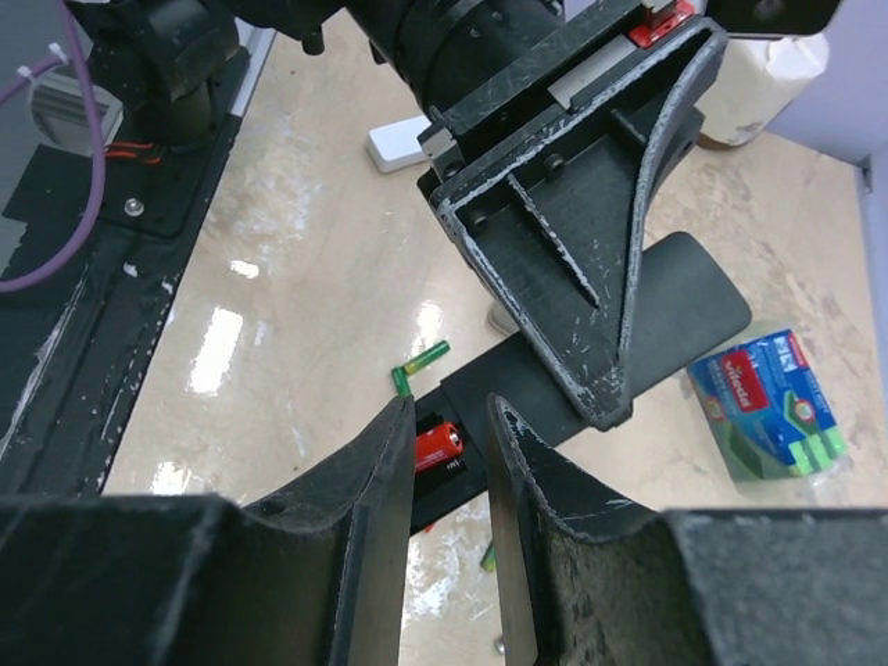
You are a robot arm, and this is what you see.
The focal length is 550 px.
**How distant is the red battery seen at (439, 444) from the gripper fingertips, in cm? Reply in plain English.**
It's 2.9 cm.

